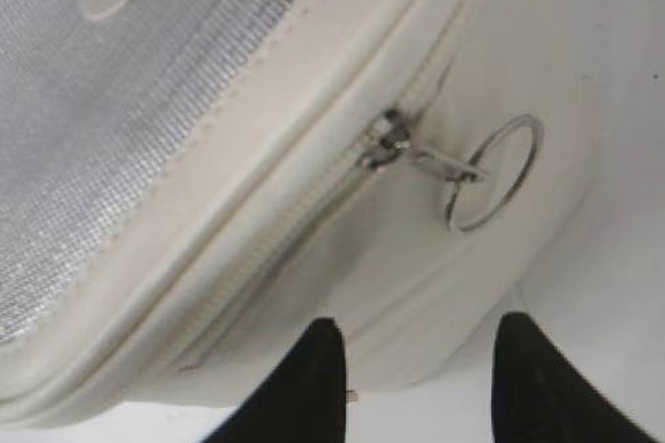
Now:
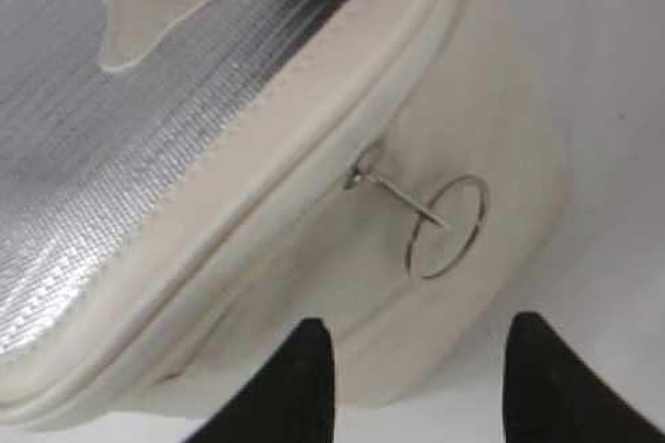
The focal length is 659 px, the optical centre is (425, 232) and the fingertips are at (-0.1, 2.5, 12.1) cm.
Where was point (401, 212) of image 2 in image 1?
[441, 176]
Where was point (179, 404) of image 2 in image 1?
[199, 394]
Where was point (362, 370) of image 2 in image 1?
[393, 355]
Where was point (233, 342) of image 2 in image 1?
[260, 331]
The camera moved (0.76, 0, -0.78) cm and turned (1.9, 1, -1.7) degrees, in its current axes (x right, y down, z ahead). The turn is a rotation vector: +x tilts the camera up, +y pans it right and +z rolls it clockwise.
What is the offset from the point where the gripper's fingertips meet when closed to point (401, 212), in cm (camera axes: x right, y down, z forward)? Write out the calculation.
In image 1: (441, 176)
Lens distortion: small
Without the rotation = (441, 176) rotated by (-1.9, -1, 1.7) degrees = (431, 198)
Parallax in x = 431 - 401 = 30 px
Pixels from centre = 431 - 425 = 6 px
Depth = (focal length * move right - pixels from centre * move ahead) / parallax = (659 * 0.76 - 6 * (-0.78)) / 30 = (500.84 - (-4.68)) / 30 = 505.52 / 30 = 16.9 cm
Right of the camera = (x - centre x) * depth / focal length = (401 - 425) * 16.9 / 659 = -0.6 cm
Down from the camera = (y - centre y) * depth / focal length = (212 - 232) * 16.9 / 659 = -0.5 cm
From the fingertips = (right, down, depth) - fingertips = (-0.6, -0.5, 16.9) - (-0.1, 2.5, 12.1) = (-0.5, -3.0, 4.8) cm
Is that point where the fingertips would close? no
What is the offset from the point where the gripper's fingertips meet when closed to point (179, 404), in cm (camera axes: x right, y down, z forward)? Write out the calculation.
In image 1: (199, 394)
Lens distortion: small
Without the rotation = (199, 394) rotated by (-1.9, -1, 1.7) degrees = (179, 411)
Parallax in y = 411 - 404 = 7 px, too small to triangulate
Depth ≈ 15.2 cm
Right of the camera = (x - centre x) * depth / focal length = (179 - 425) * 15.2 / 659 = -5.7 cm
Down from the camera = (y - centre y) * depth / focal length = (404 - 232) * 15.2 / 659 = 4.0 cm
From the fingertips = (right, down, depth) - fingertips = (-5.7, 4.0, 15.2) - (-0.1, 2.5, 12.1) = (-5.6, 1.5, 3.1) cm
Is that point where the fingertips would close? no
